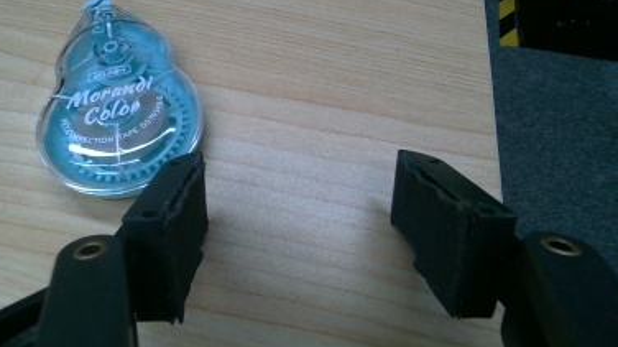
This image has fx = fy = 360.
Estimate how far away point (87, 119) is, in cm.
10.9
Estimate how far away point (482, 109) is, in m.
0.131
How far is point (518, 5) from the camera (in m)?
1.158
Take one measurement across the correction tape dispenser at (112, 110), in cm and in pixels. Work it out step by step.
True size: about 6.0 cm
Endpoints: (59, 178), (166, 43)
Size in pixels = sqrt((166 - 59)^2 + (178 - 43)^2) = 172 px
